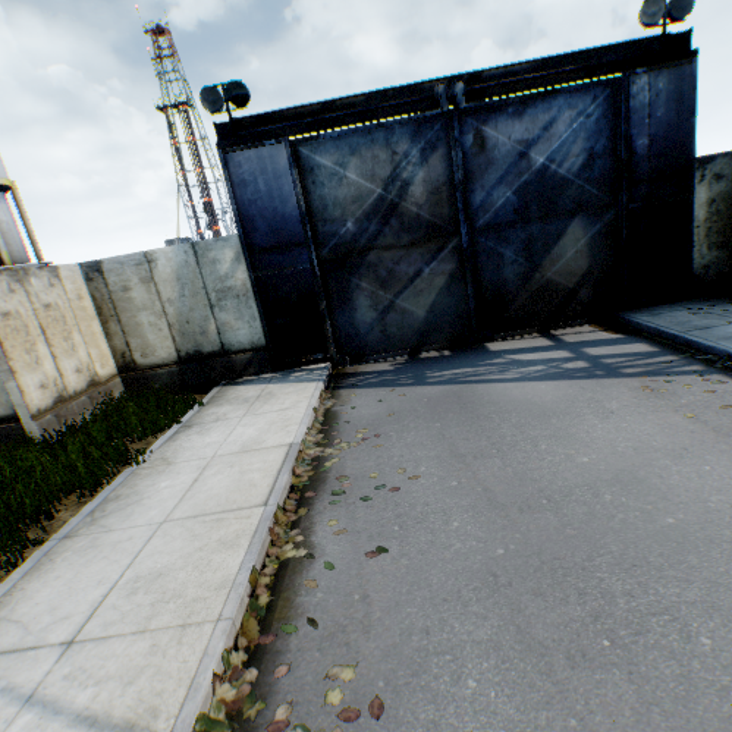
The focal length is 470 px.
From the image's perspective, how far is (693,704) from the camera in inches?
110

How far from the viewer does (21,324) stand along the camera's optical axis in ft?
32.8

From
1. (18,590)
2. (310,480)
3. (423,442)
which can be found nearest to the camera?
(18,590)

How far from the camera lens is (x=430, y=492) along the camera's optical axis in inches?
230

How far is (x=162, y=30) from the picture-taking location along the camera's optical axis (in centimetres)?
6852

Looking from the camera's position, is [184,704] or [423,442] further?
[423,442]

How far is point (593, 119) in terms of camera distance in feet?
36.5

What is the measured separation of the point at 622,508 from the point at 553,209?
29.3 ft

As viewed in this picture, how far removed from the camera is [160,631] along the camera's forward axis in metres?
4.11

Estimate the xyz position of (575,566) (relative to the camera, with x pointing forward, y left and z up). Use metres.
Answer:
(4.13, -1.92, -1.84)

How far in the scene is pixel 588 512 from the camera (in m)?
4.83

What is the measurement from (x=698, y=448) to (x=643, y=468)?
2.84 feet

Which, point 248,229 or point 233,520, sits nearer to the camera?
point 233,520

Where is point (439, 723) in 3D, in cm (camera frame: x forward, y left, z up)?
(302, -49, -240)

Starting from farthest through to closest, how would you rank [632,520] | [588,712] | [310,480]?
[310,480]
[632,520]
[588,712]

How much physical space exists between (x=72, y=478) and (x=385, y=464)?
5.15 metres

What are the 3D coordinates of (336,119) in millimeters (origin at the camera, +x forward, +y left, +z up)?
(11183, 656, 5678)

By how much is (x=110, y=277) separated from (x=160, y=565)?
9450 millimetres

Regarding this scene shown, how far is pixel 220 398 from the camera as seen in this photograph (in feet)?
36.9

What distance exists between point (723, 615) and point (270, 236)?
11.2m

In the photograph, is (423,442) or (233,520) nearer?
(233,520)

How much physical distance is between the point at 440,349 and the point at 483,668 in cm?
971

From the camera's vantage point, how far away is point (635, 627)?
341cm
